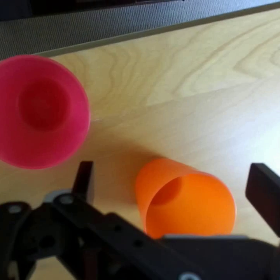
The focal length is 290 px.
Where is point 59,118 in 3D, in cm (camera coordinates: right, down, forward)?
(-7.8, -2.0, 26.8)

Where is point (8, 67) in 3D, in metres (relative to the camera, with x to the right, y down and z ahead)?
(-0.090, -0.050, 0.188)

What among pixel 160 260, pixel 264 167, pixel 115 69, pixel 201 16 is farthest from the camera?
pixel 201 16

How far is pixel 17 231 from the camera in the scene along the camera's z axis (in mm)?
92

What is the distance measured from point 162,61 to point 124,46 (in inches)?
1.60

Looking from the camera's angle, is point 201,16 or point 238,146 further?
point 201,16

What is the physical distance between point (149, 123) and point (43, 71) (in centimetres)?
11.4

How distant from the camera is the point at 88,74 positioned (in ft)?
0.885

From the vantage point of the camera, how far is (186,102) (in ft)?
0.974

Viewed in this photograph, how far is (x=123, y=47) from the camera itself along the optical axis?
27.3 cm

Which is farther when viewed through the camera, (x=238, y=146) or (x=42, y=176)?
(x=238, y=146)

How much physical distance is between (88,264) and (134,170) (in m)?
0.202

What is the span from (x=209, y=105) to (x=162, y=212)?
0.122 meters

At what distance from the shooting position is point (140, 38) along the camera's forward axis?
10.85 inches

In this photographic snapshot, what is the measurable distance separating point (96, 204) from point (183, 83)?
15.3cm

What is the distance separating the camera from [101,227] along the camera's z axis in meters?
0.090

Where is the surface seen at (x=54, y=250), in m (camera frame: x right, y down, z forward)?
(-0.034, 0.044, 0.112)

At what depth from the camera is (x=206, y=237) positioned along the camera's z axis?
0.098m

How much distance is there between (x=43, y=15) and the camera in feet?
2.851

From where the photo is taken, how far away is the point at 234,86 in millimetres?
305

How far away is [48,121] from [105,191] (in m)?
0.093

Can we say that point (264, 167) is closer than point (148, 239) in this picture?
No

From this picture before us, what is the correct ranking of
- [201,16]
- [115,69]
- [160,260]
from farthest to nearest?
[201,16]
[115,69]
[160,260]
